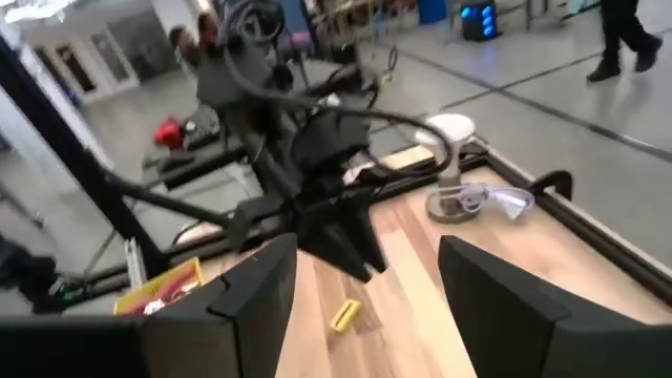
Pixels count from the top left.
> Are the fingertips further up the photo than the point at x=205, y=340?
yes
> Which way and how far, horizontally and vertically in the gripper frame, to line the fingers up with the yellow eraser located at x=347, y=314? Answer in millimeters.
right 4 mm / down 291 mm
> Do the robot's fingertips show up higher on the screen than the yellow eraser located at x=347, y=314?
yes
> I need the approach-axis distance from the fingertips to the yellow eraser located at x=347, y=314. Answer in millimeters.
309 mm
